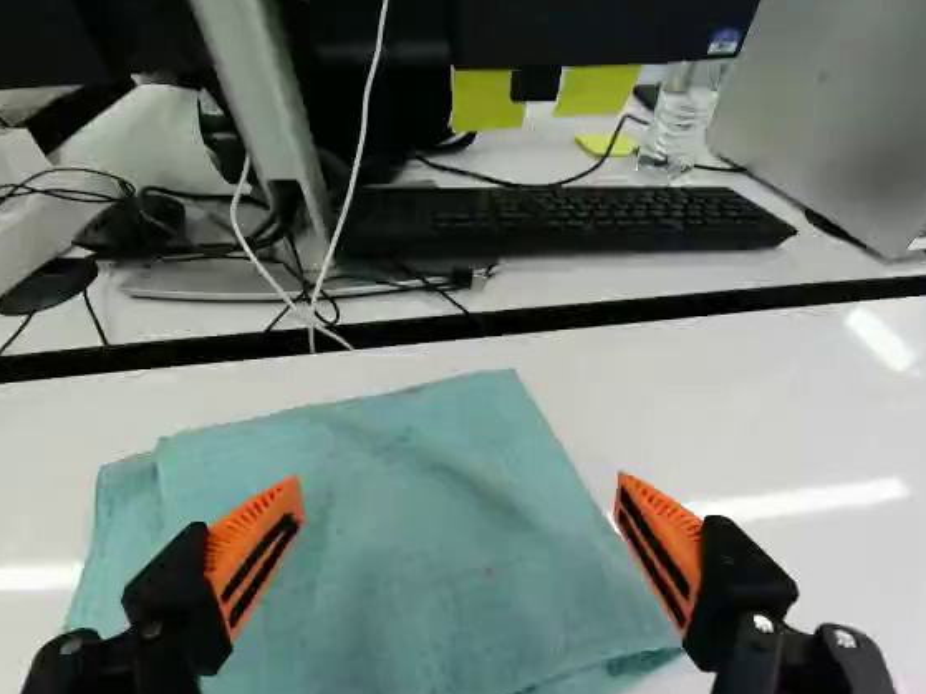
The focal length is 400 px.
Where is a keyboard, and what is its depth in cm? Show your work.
Pixel: (559, 221)
Endpoints: (345, 227), (764, 209)
Apparent span = sqrt((764 - 345)^2 + (227 - 209)^2) = 419 px
True span: about 42.3 cm
Distance from the camera = focal length * true span / apparent span = 400 * 42.3 / 419 = 40.4 cm
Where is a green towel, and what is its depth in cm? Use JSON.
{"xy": [408, 467], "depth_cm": 22.2}
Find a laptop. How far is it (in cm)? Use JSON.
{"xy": [857, 116], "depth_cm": 37.0}
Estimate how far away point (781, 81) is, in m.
0.433
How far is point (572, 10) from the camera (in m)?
0.302
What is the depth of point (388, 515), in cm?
20.5
